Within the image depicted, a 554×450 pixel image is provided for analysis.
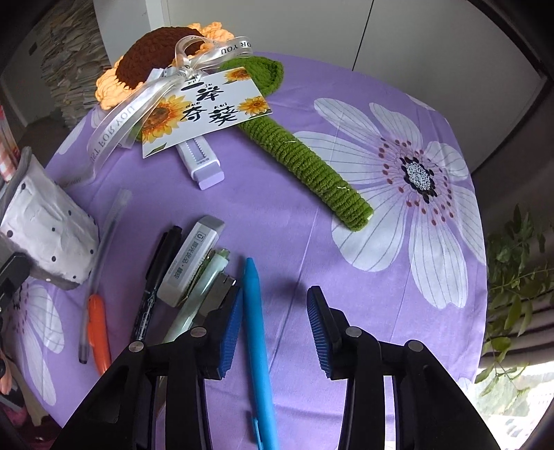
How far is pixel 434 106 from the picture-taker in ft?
1.267

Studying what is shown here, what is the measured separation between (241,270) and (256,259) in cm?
1.2

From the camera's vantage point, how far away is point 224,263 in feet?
0.419

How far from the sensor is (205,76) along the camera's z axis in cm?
16.4

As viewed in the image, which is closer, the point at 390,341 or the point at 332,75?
the point at 390,341

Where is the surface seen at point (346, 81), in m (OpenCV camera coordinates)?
(0.104, -0.227, 0.239)

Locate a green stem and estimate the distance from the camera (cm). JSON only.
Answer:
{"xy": [312, 166], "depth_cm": 14.2}

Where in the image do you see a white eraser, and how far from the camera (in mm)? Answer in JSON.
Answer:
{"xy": [190, 260], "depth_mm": 125}

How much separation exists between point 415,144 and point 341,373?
254 millimetres

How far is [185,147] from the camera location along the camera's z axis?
0.152 metres

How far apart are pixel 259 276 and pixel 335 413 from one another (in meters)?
0.109

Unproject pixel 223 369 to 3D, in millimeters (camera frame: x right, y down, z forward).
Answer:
(-19, 49, 66)

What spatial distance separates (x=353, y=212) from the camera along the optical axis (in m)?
0.136

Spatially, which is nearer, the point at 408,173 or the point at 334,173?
the point at 334,173

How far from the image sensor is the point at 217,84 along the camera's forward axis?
16.0cm

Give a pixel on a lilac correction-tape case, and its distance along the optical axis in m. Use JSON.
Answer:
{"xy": [201, 163], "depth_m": 0.147}

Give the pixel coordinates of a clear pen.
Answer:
(100, 263)

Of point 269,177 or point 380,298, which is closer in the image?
point 380,298

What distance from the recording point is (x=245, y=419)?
9.7 cm

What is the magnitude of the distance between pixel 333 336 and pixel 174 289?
0.096 m

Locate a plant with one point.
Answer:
[519, 277]

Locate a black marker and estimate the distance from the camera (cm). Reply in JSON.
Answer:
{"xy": [152, 284], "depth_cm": 11.9}

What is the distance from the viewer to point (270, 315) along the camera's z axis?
0.411ft
